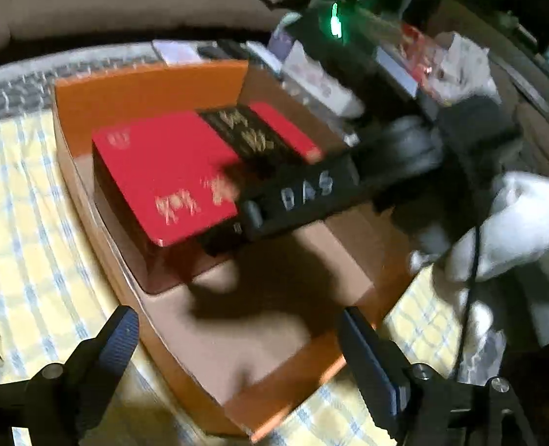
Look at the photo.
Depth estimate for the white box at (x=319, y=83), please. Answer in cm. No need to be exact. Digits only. 52
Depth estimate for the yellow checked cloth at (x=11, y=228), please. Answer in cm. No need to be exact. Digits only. 19
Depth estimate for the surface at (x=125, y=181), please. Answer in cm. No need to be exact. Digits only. 19
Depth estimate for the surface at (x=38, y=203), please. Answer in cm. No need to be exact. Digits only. 22
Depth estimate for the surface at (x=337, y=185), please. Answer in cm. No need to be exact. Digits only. 13
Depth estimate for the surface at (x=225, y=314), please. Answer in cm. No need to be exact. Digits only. 24
